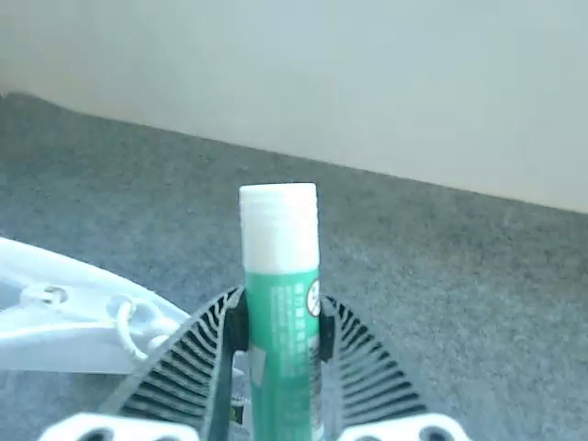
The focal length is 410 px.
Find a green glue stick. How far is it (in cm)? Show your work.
Location: (278, 211)
Edges: (249, 314), (319, 311)
Apparent span = √((319 - 249)² + (314 - 311)²) = 70 px
Physical span ≈ 2.0 cm
Distance from the camera = focal length × physical span / apparent span = 410 × 2.0 / 70 = 11.7 cm
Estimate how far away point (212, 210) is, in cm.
42.8
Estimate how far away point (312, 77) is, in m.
0.423
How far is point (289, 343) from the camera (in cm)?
11.6
